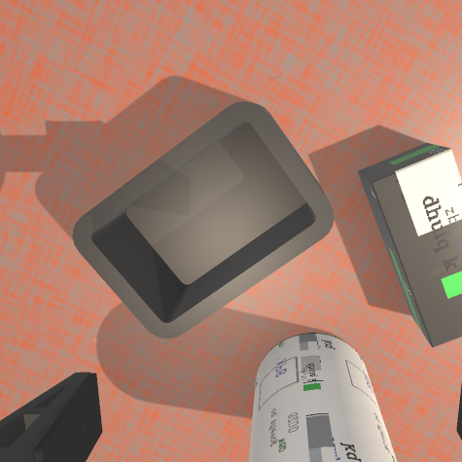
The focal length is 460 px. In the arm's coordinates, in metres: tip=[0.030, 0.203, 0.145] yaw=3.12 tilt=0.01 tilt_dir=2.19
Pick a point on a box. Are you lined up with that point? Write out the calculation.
Box: pixel (433, 242)
Where the gripper would land: (279, 249)
Error right in the image ≈ 0.072 m
Error up in the image ≈ 0.015 m
Image right, in the arm's axes = (cos(yaw), sin(yaw)) = (cos(3.12), sin(3.12)) = (-1.000, 0.022)
Image up, in the arm's axes = (-sin(yaw), cos(yaw)) = (-0.022, -1.000)
Move = error right × image right + error up × image up = 0.072 × (-1.000, 0.022) + 0.015 × (-0.022, -1.000) = (-0.072, -0.013) m
New position = tip + move = (0.030, 0.203) + (-0.072, -0.013) = (-0.042, 0.190) m
Distance to move = √((-0.072)² + (-0.013)²) = 0.073 m
Lined up (within 0.02 m)? 0.073 ≥ 0.02, so no
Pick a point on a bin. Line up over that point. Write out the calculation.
Bin: pixel (205, 221)
Where the gripper would land: (279, 249)
Error right in the image ≈ -0.039 m
Error up in the image ≈ 0.016 m
Image right, in the arm's axes = (cos(yaw), sin(yaw)) = (cos(3.12), sin(3.12)) = (-1.000, 0.022)
Image up, in the arm's axes = (-sin(yaw), cos(yaw)) = (-0.022, -1.000)
Move = error right × image right + error up × image up = -0.039 × (-1.000, 0.022) + 0.016 × (-0.022, -1.000) = (0.039, -0.017) m
New position = tip + move = (0.030, 0.203) + (0.039, -0.017) = (0.069, 0.186) m
Distance to move = √(0.039² + (-0.017)²) = 0.043 m
Lined up before moving (within 0.02 m)? 0.043 ≥ 0.02, so no
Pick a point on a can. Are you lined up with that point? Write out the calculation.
Can: pixel (316, 405)
Where the gripper would land: (279, 249)
Error right in the image ≈ 0.016 m
Error up in the image ≈ -0.049 m
Image right, in the arm's axes = (cos(yaw), sin(yaw)) = (cos(3.12), sin(3.12)) = (-1.000, 0.022)
Image up, in the arm's axes = (-sin(yaw), cos(yaw)) = (-0.022, -1.000)
Move = error right × image right + error up × image up = 0.016 × (-1.000, 0.022) + (-0.049) × (-0.022, -1.000) = (-0.015, 0.049) m
New position = tip + move = (0.030, 0.203) + (-0.015, 0.049) = (0.015, 0.252) m
Distance to move = √((-0.015)² + 0.049²) = 0.051 m
Lined up (within 0.02 m)? 0.051 ≥ 0.02, so no
